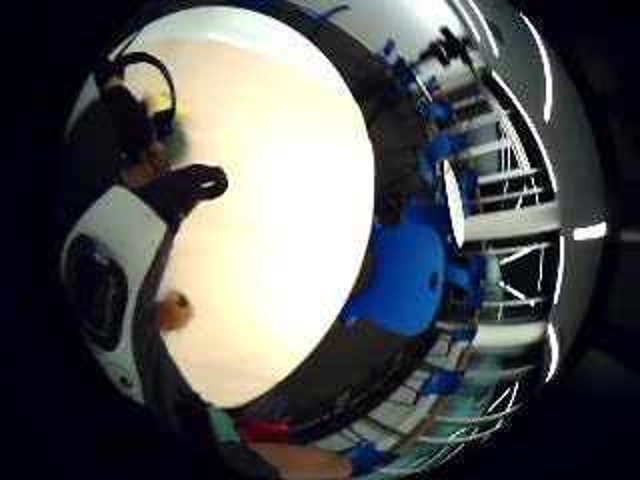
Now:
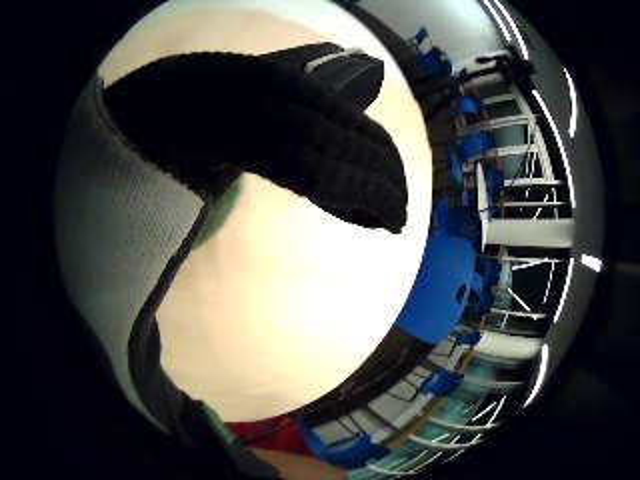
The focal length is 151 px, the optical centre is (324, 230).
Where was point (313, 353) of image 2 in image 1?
[242, 314]
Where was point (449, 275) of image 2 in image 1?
[414, 261]
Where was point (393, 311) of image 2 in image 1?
[339, 286]
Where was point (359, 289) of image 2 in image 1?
[285, 251]
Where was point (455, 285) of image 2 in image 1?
[423, 270]
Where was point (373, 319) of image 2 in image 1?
[312, 289]
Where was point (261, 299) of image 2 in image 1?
[189, 241]
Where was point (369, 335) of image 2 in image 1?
[311, 309]
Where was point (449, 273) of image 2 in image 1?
[414, 259]
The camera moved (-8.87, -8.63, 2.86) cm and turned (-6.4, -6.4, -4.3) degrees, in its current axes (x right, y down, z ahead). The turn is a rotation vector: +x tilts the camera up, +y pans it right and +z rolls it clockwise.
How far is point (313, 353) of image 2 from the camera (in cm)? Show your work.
Match in image 1: (242, 314)
Lens distortion: too large to triangulate
Depth ≈ 18.1 cm
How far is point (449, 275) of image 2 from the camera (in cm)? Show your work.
Match in image 1: (414, 261)
Lens distortion: too large to triangulate
Depth ≈ 48.4 cm
